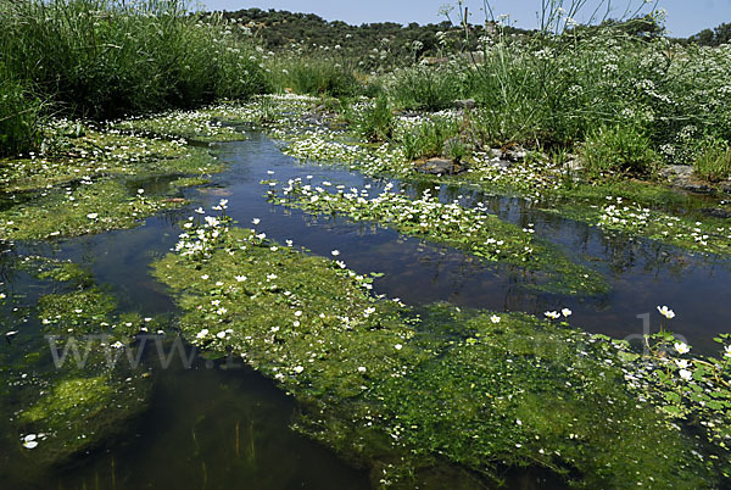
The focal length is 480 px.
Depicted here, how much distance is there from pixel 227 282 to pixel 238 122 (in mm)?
10069

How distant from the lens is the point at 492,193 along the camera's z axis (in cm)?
723

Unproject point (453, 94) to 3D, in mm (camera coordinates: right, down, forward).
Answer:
(2702, -4603, 14641)

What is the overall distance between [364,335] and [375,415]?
0.77 metres

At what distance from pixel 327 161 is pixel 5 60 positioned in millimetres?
5462

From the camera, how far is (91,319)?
336 centimetres

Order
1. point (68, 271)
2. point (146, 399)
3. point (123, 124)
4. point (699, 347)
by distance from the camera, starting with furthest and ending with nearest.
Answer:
1. point (123, 124)
2. point (68, 271)
3. point (699, 347)
4. point (146, 399)

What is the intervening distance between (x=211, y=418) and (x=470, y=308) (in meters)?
2.09

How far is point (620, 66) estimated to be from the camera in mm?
8750

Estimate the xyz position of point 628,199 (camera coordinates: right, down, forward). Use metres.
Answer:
(3.82, -0.66, 6.96)

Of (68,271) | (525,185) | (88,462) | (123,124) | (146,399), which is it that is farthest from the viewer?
(123,124)

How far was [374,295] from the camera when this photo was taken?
3945mm

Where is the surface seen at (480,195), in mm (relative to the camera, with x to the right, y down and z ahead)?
(1726, -740, 7176)

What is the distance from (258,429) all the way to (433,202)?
4250mm

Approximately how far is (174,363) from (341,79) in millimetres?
18951

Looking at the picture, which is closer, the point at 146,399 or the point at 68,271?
the point at 146,399

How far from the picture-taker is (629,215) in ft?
19.9

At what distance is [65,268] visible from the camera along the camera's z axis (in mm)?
4090

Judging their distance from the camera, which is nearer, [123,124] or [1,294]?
[1,294]

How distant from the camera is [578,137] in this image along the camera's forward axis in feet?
29.2

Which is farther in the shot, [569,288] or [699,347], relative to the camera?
[569,288]

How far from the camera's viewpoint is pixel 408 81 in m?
15.0

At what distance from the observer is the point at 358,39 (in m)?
43.9
